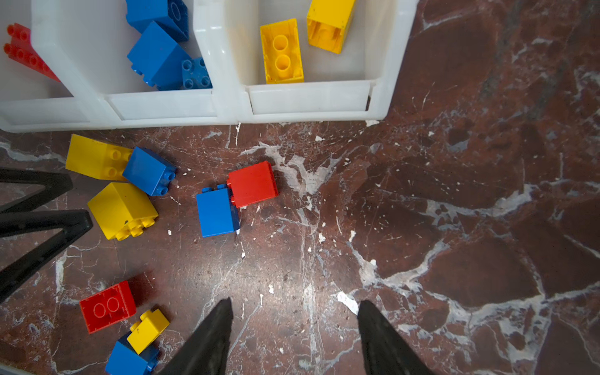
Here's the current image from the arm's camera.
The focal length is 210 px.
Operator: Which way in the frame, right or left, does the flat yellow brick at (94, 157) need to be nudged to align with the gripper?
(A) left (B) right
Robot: B
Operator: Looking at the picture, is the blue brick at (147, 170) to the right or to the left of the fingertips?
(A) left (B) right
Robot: A
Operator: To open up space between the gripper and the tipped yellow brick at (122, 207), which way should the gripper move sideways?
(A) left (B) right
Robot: B
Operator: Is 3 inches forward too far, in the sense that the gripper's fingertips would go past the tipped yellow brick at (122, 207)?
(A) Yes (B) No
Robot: B
